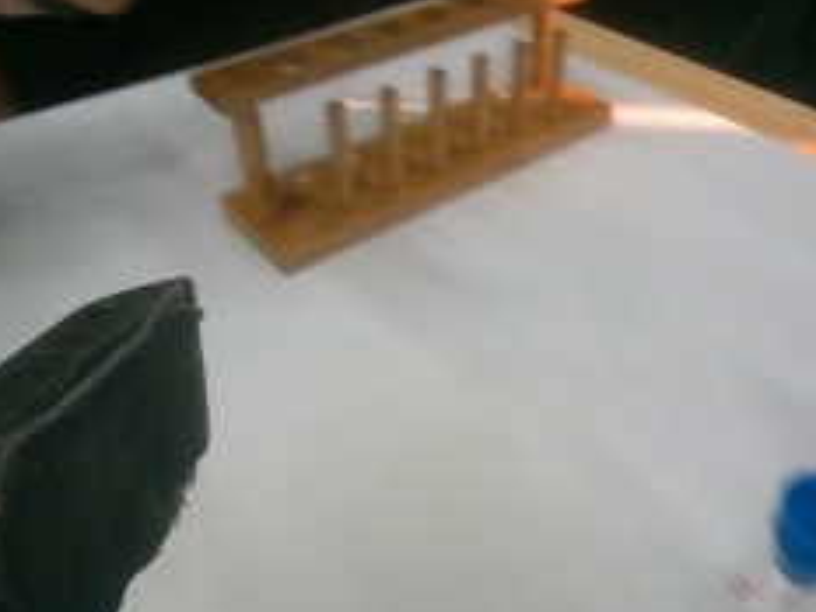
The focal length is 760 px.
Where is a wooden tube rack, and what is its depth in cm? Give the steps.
Position in the image: (309, 208)
Endpoints: (379, 18), (438, 202)
Size in pixels = √((438 − 379)² + (202 − 18)²) = 193 px
Real size ≈ 10.4 cm
Distance = focal length × real size ÷ size in pixels = 760 × 10.4 ÷ 193 = 41.0 cm
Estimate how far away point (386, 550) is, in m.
0.260
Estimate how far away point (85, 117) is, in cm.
50.5
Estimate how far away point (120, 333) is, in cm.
7.4
